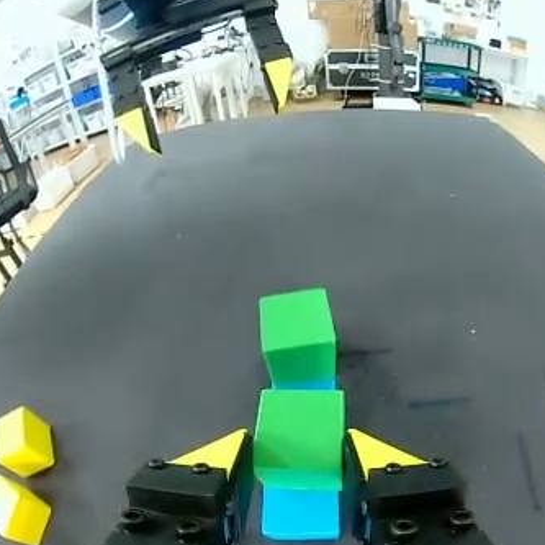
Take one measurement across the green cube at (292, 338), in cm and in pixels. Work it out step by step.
Actual span ~ 2.9 cm
Edges: (263, 344), (334, 332)
Span in pixels = sqrt((334 - 263)**2 + (344 - 332)**2) = 72 px
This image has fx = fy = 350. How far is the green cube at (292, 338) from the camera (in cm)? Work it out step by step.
Depth = focal length * actual span / span in pixels = 350 * 2.9 / 72 = 14.1 cm
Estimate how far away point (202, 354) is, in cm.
20.8
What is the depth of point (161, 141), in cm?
51.0
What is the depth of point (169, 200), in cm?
35.0
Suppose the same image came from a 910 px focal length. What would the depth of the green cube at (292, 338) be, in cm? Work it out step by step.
Depth = focal length * actual span / span in pixels = 910 * 2.9 / 72 = 36.7 cm
